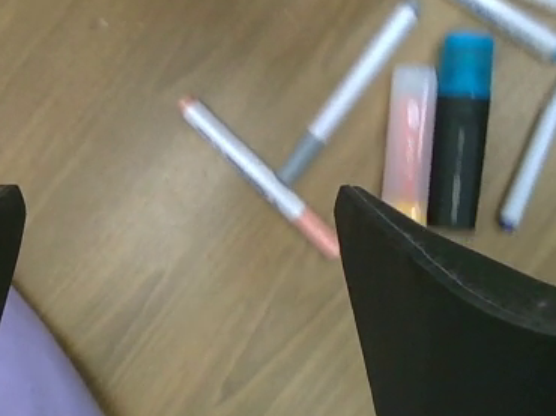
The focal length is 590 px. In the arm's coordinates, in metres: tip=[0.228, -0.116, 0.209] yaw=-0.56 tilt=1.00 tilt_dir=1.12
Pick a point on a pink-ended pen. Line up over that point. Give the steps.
Pink-ended pen: pixel (259, 177)
Spot straight below the gripper: (250, 195)
Gap right in the image ≈ 0.006 m
Gap up in the image ≈ 0.010 m
Image right, in the arm's axes = (cos(yaw), sin(yaw)) = (cos(-0.56), sin(-0.56)) = (0.847, -0.531)
Image up, in the arm's axes = (-sin(yaw), cos(yaw)) = (0.531, 0.847)
Move = gap right * image right + gap up * image up = 0.006 * (0.847, -0.531) + 0.010 * (0.531, 0.847) = (0.010, 0.005) m
New position = tip + move = (0.228, -0.116) + (0.010, 0.005) = (0.238, -0.111) m
Distance to move = sqrt(0.010^2 + 0.005^2) = 0.011 m
Lined up already (within 0.02 m)? 0.011 < 0.02, so yes
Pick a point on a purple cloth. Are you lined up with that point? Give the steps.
Purple cloth: pixel (26, 403)
Spot straight below the gripper: (250, 195)
Gap right in the image ≈ -0.122 m
Gap up in the image ≈ -0.112 m
Image right, in the arm's axes = (cos(yaw), sin(yaw)) = (cos(-0.56), sin(-0.56)) = (0.847, -0.531)
Image up, in the arm's axes = (-sin(yaw), cos(yaw)) = (0.531, 0.847)
Move = gap right * image right + gap up * image up = -0.122 * (0.847, -0.531) + (-0.112) * (0.531, 0.847) = (-0.163, -0.030) m
New position = tip + move = (0.228, -0.116) + (-0.163, -0.030) = (0.065, -0.146) m
Distance to move = sqrt((-0.163)^2 + (-0.030)^2) = 0.166 m
Lined up (within 0.02 m)? 0.166 >= 0.02, so no
